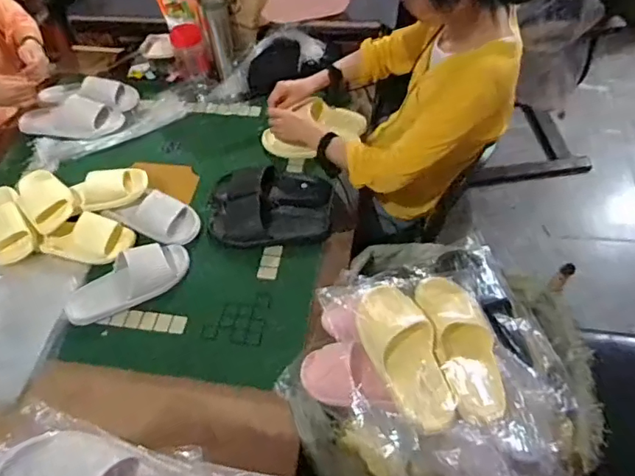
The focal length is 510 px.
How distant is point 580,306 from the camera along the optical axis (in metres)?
1.922

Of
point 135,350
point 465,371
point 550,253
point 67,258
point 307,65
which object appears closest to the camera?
point 465,371

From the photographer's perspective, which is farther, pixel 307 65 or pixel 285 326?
pixel 307 65

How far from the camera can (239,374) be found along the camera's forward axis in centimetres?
93.7

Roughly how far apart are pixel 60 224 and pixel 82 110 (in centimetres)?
42.7

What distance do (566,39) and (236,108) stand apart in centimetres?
112.6

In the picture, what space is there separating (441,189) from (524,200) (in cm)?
97.5

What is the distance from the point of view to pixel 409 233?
1.340 m

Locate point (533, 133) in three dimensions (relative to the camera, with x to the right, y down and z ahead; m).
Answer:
(1.019, -0.491, 2.483)

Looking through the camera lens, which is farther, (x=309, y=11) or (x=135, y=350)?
(x=309, y=11)

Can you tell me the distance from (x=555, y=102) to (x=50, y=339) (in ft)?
6.000

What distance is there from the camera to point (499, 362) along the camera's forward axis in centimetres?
87.1

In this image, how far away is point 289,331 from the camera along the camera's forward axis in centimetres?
99.4

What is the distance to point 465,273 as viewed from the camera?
96.6 cm

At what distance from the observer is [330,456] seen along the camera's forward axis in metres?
0.847

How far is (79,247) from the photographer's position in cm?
109.9

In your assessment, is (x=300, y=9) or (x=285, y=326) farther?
(x=300, y=9)

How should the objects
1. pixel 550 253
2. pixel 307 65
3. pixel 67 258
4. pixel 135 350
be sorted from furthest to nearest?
1. pixel 550 253
2. pixel 307 65
3. pixel 67 258
4. pixel 135 350

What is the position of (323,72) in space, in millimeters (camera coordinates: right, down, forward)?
(12, -430, 1343)

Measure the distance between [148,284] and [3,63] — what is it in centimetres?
92.2

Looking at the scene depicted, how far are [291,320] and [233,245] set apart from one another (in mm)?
224

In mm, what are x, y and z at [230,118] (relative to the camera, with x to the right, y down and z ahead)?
(-248, -337, 1437)

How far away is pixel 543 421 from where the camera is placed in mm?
910
